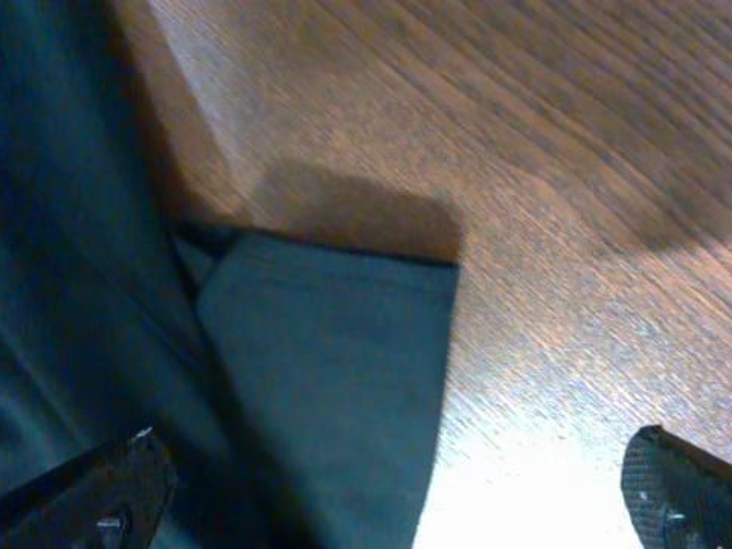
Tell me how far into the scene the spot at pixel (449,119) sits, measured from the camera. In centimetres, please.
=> 13.6 centimetres
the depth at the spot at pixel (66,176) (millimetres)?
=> 164 millimetres
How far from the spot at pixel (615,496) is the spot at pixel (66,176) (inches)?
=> 7.6 inches
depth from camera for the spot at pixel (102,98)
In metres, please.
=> 0.161 metres
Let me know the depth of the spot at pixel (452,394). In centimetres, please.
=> 14.7 centimetres
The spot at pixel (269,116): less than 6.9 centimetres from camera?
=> no
